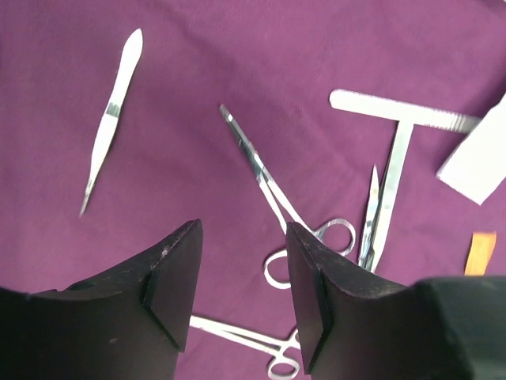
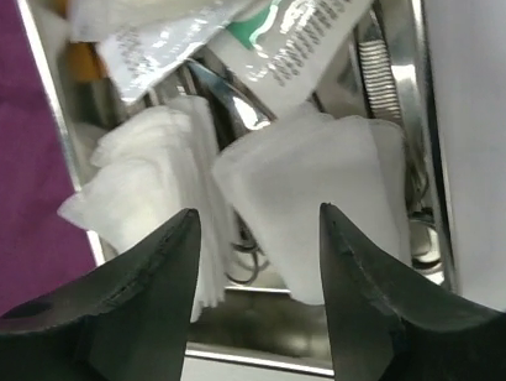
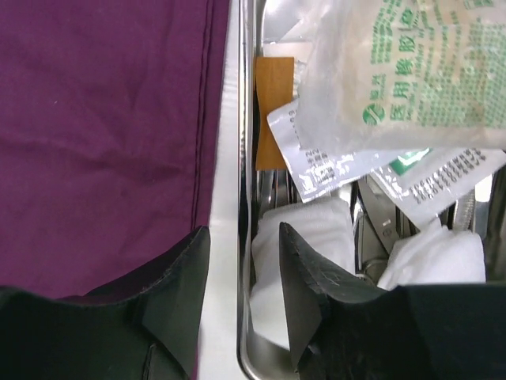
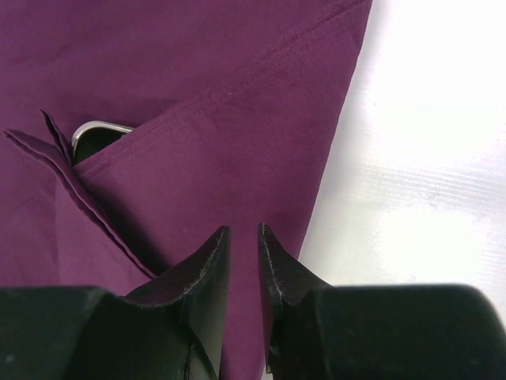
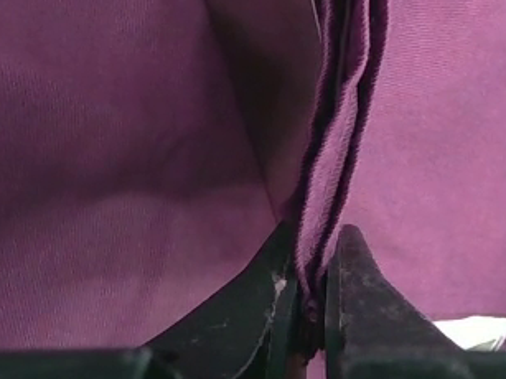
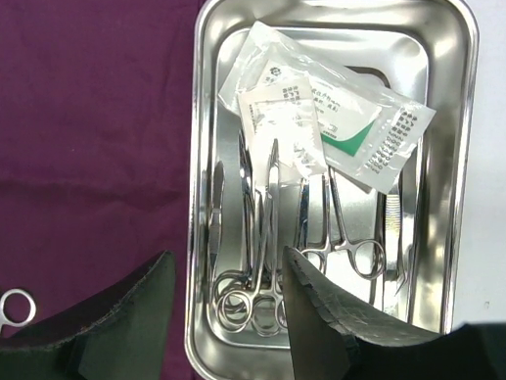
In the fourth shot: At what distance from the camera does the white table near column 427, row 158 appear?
Looking through the camera, the white table near column 427, row 158 is about 7.5 inches away.

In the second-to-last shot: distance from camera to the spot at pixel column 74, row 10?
The photo places the spot at pixel column 74, row 10 at a depth of 5.4 inches.

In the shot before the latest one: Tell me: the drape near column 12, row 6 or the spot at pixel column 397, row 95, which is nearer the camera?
Out of the drape near column 12, row 6 and the spot at pixel column 397, row 95, closest to the camera is the drape near column 12, row 6.

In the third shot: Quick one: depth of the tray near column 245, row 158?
From the lens, the tray near column 245, row 158 is about 6.5 inches away.

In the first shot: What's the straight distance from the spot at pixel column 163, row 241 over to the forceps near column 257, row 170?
The 3D distance between the spot at pixel column 163, row 241 and the forceps near column 257, row 170 comes to 3.1 inches.

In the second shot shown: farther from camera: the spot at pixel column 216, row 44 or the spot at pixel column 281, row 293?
Comparing the spot at pixel column 216, row 44 with the spot at pixel column 281, row 293, the object at greater depth is the spot at pixel column 281, row 293.

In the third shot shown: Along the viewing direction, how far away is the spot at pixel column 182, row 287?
The spot at pixel column 182, row 287 lies at roughly 3.7 inches from the camera.

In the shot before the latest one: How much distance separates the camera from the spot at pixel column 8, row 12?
The range from the camera to the spot at pixel column 8, row 12 is 5.1 inches.

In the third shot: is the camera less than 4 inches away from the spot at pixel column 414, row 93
No

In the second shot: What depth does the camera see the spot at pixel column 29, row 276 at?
From the lens, the spot at pixel column 29, row 276 is about 13.0 inches away.

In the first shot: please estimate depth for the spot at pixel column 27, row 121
The spot at pixel column 27, row 121 has a depth from the camera of 6.0 inches.

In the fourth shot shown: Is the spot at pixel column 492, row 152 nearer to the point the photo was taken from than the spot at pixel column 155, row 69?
Yes

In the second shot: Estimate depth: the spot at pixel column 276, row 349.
The depth of the spot at pixel column 276, row 349 is 9.8 inches.

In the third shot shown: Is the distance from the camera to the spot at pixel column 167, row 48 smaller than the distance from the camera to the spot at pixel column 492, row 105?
No

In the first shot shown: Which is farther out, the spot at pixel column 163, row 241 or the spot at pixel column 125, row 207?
When the spot at pixel column 163, row 241 and the spot at pixel column 125, row 207 are compared by camera distance, the farther is the spot at pixel column 125, row 207.

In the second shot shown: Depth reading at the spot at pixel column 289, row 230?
Judging by eye, the spot at pixel column 289, row 230 is 7.3 inches from the camera.

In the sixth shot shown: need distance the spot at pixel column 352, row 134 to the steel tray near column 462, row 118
The actual distance between the spot at pixel column 352, row 134 and the steel tray near column 462, row 118 is close to 2.5 inches.

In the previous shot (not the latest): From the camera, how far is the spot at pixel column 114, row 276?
The range from the camera to the spot at pixel column 114, row 276 is 6.4 inches.

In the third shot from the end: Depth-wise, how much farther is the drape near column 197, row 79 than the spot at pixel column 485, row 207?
The drape near column 197, row 79 sits deeper in the scene than the spot at pixel column 485, row 207, by 1.2 inches.

